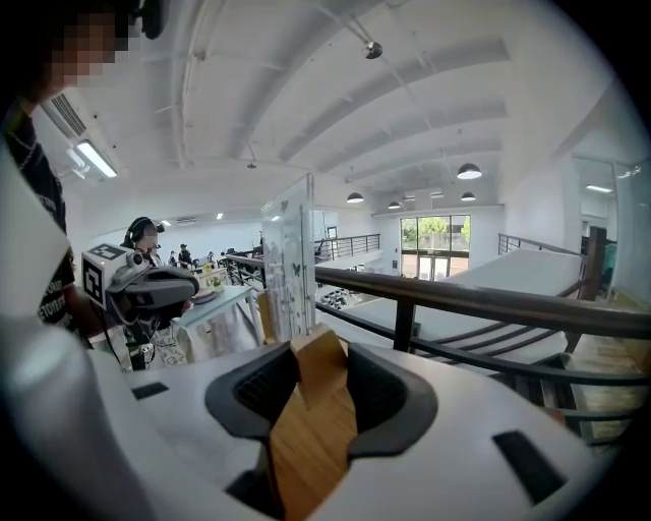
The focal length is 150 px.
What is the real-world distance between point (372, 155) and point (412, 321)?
4961 mm

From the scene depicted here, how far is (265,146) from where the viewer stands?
315.6 cm

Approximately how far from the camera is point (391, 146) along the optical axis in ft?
11.084

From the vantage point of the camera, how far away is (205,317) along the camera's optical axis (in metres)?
0.945

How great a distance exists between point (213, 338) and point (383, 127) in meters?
5.293

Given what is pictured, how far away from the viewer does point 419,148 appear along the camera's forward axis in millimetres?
3295

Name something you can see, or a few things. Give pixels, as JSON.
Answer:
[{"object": "wooden base block", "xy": [319, 367]}, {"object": "upright clear panel", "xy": [287, 268]}]

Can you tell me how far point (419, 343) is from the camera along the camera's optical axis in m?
0.453

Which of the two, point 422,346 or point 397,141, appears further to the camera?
point 397,141

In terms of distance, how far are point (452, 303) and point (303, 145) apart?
4.282 m

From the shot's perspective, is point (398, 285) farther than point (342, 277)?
No

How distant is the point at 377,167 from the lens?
4557mm

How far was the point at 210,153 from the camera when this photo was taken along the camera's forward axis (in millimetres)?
2612

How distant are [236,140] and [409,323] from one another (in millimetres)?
4217

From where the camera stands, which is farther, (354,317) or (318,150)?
(318,150)

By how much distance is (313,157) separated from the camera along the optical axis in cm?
403.8

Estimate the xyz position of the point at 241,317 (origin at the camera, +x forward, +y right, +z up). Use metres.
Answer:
(2.328, -1.421, -0.893)

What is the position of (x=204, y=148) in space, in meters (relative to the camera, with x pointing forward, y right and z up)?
(2.375, -2.671, 2.583)
